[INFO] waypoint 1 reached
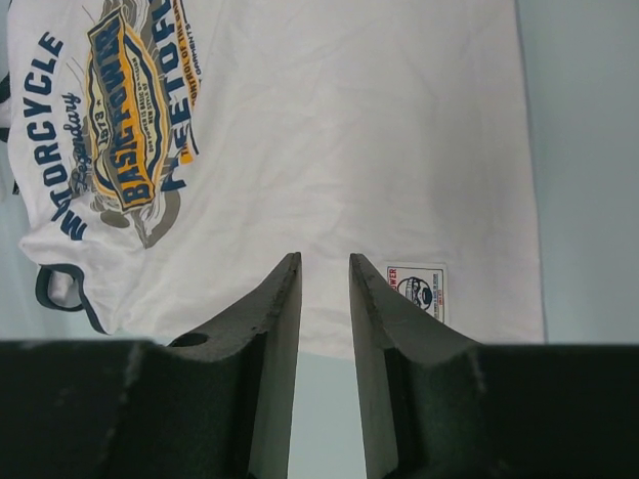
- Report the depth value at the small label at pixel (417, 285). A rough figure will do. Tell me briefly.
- About 253mm.
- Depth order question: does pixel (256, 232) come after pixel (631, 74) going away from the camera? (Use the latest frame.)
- yes
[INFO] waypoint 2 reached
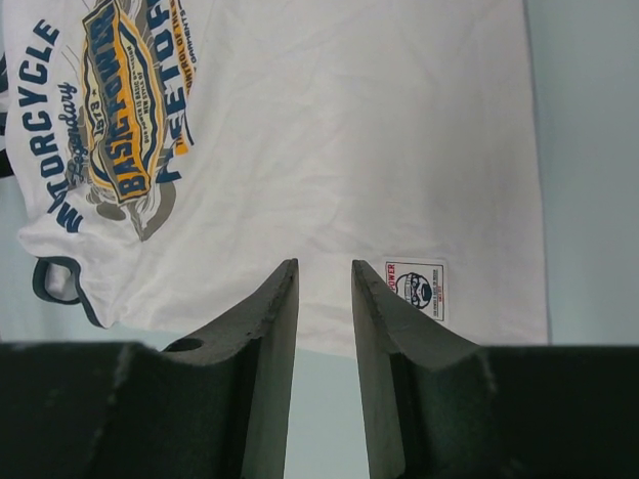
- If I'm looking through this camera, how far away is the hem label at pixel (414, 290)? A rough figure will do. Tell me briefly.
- Estimated at 233mm.
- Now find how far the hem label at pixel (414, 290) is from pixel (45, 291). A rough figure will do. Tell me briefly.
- It's about 452mm.
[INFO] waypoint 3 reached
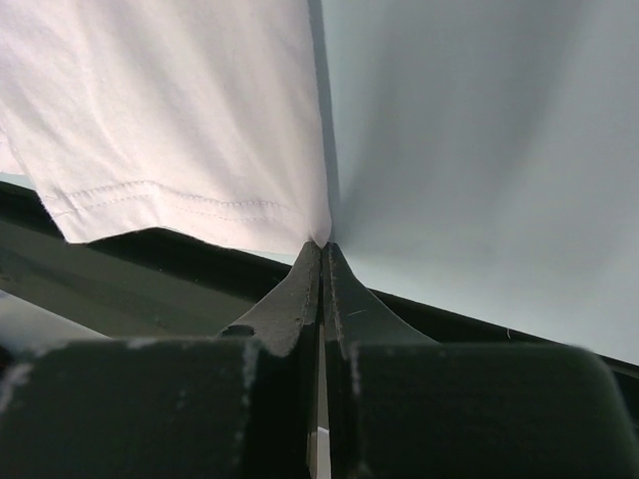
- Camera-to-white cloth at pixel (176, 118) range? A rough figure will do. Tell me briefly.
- 147mm or so.
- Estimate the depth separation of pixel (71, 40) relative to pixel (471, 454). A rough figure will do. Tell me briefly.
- The gap is 116mm.
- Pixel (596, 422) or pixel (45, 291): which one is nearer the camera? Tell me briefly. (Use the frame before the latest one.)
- Pixel (596, 422) is closer to the camera.
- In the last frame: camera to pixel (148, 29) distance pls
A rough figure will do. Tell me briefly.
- 129mm or so.
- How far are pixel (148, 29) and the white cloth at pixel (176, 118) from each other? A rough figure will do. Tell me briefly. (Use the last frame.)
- approx 30mm
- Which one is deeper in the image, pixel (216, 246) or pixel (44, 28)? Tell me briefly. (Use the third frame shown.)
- I think pixel (216, 246).
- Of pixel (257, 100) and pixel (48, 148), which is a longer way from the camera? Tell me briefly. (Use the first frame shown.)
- Pixel (48, 148) sits farther back.
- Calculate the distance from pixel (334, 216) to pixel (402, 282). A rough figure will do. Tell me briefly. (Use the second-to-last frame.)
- Roughly 60mm in a straight line.
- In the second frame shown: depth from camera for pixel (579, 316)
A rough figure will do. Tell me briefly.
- Estimated at 188mm.
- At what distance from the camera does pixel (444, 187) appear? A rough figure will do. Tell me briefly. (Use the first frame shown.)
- Around 240mm.
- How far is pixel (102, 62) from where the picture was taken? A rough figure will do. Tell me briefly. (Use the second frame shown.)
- Close to 373mm.
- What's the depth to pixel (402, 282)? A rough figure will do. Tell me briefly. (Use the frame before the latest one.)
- 236mm.
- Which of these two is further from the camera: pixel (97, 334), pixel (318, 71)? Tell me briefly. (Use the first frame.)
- pixel (97, 334)
